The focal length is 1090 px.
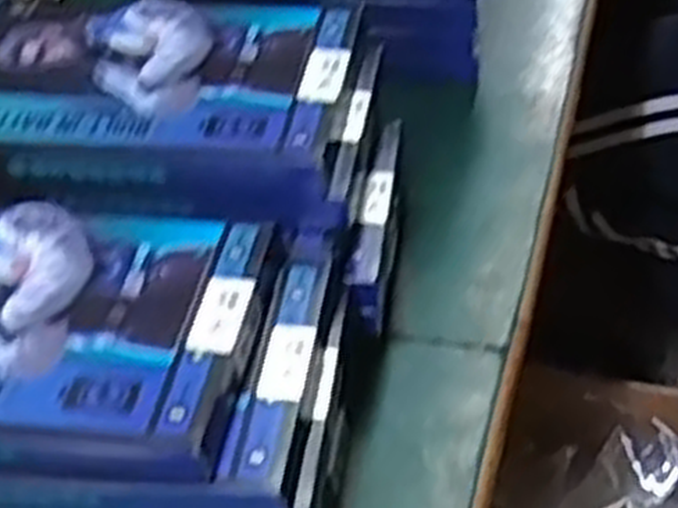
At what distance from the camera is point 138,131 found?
39.8 cm

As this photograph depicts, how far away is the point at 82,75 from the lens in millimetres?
421

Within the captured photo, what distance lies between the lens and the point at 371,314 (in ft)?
1.374

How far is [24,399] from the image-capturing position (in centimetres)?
33.9

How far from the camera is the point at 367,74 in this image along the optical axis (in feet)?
1.426

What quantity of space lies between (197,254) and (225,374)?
0.049m

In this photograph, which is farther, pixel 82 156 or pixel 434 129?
pixel 434 129

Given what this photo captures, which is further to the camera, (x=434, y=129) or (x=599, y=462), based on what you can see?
(x=599, y=462)

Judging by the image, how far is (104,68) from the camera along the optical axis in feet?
1.384

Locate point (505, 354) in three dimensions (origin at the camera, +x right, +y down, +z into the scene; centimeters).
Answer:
(6.8, 4.2, 44.3)

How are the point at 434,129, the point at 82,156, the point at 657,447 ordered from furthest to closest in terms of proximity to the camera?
the point at 657,447 → the point at 434,129 → the point at 82,156

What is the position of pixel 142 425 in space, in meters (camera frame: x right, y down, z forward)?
(-0.055, 0.049, 0.329)

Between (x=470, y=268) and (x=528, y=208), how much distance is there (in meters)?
0.049

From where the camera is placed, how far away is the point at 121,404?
1.089 ft

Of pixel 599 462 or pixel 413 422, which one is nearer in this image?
pixel 413 422

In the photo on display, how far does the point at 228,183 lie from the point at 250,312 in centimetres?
5.7

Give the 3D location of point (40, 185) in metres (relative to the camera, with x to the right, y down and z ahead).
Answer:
(-0.102, -0.024, 0.403)

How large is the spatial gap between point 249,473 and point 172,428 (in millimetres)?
27

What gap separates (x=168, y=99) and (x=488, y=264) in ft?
0.524

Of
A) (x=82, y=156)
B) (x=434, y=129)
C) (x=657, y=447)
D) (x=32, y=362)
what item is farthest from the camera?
(x=657, y=447)

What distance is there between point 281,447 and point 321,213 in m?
0.094

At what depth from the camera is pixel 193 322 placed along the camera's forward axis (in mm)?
353

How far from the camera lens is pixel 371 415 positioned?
0.420 m
